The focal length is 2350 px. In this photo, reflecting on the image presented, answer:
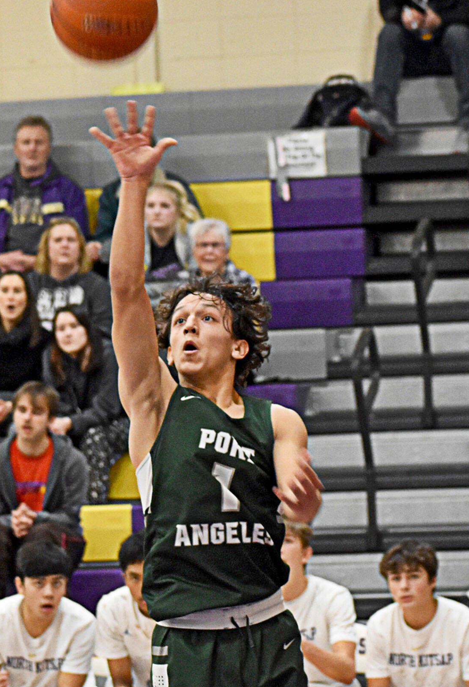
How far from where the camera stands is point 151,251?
14077 millimetres

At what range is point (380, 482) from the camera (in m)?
12.2

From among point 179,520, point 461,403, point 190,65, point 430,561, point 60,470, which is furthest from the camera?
point 190,65

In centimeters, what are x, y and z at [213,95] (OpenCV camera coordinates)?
(-15, -185, 1752)

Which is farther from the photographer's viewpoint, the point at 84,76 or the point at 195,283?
the point at 84,76

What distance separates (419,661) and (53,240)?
16.5ft

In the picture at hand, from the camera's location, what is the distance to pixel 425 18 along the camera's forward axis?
53.0ft

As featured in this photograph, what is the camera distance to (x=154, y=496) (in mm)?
5781

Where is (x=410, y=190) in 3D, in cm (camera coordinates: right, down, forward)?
(120, -105, 1606)

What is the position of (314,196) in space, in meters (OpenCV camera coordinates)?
(0.52, -0.95, 15.24)

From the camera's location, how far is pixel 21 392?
11.3m

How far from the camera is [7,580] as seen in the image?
10.9 meters

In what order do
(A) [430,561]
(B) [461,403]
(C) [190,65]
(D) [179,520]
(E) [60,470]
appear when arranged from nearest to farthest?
(D) [179,520] → (A) [430,561] → (E) [60,470] → (B) [461,403] → (C) [190,65]

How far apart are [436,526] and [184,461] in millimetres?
6242

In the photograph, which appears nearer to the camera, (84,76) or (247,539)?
(247,539)

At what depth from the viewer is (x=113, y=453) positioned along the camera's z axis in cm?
1237

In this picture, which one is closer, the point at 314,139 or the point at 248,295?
the point at 248,295

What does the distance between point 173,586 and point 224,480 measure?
292mm

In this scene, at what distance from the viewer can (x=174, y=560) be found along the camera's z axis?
5648 mm

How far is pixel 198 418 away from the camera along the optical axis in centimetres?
585

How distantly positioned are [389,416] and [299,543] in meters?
3.88

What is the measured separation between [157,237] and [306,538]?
4.74 meters

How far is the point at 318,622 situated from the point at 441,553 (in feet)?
6.35
